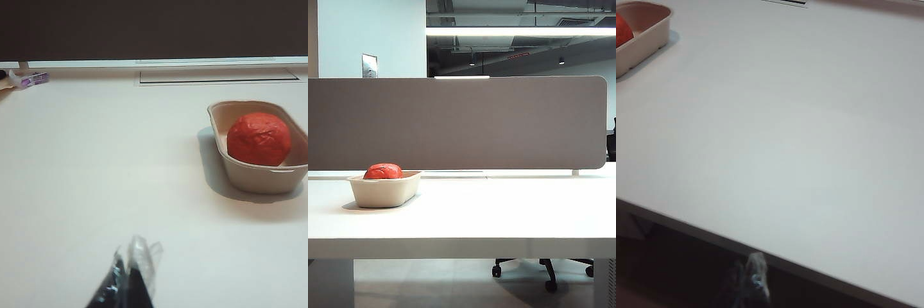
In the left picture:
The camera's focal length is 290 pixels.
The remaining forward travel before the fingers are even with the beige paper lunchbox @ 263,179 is 203 millimeters.
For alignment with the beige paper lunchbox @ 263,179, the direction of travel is right.
